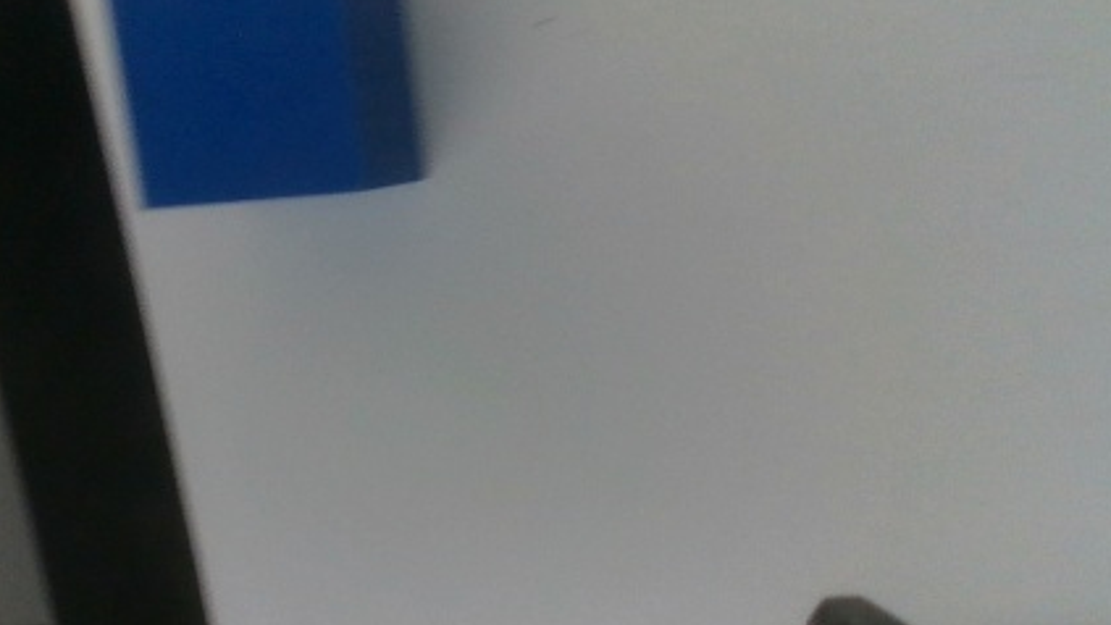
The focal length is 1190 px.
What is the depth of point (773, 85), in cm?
24.9
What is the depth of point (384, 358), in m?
0.287
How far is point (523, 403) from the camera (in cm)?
27.9
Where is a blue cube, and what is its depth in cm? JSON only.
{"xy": [261, 72], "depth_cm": 23.2}
